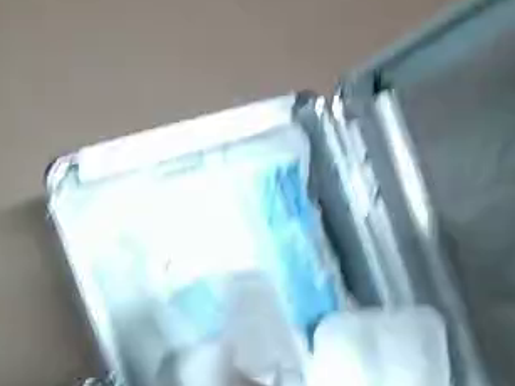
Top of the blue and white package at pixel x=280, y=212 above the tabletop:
10.1 centimetres.
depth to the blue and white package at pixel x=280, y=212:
37.9 centimetres.
